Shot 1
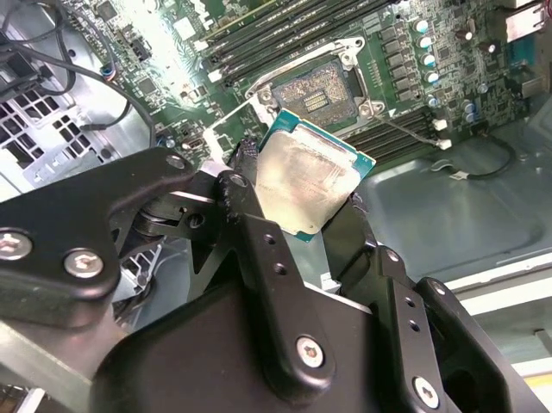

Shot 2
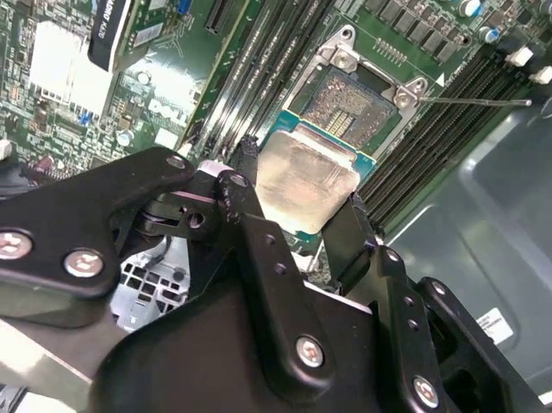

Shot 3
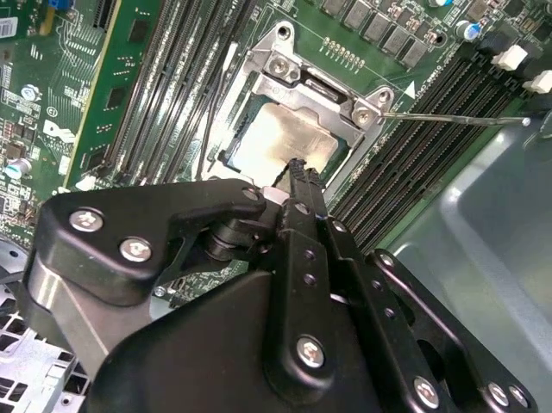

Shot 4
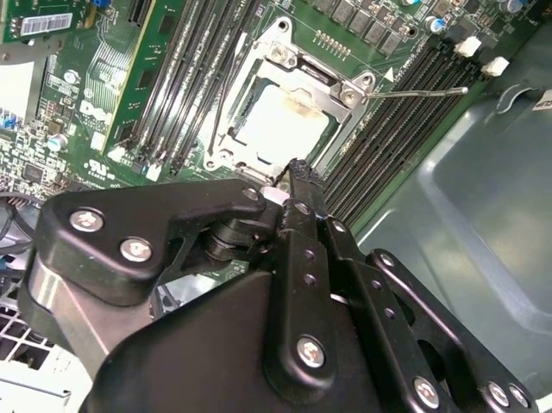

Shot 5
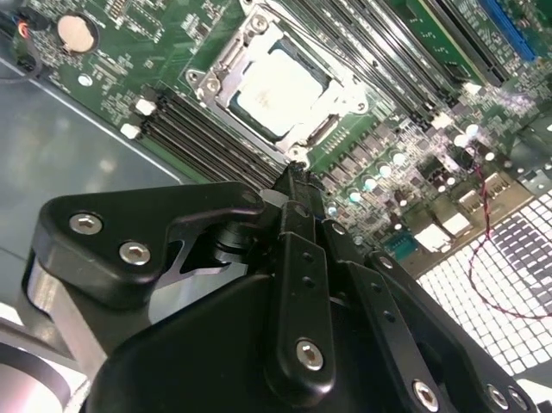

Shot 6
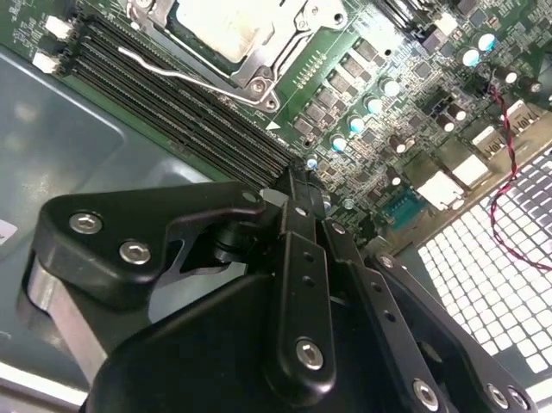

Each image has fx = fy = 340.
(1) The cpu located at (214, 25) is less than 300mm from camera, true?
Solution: Yes
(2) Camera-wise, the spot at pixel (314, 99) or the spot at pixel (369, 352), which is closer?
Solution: The spot at pixel (369, 352)
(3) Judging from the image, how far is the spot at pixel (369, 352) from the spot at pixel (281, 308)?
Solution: 23mm
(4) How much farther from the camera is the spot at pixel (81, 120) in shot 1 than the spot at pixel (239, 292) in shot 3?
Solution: 236mm
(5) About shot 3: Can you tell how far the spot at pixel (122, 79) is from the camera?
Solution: 143mm
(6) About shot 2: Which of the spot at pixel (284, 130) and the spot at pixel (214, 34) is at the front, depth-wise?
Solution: The spot at pixel (284, 130)
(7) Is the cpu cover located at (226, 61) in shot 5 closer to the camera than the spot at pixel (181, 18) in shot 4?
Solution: No
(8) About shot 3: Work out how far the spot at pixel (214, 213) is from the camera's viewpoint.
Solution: 98mm
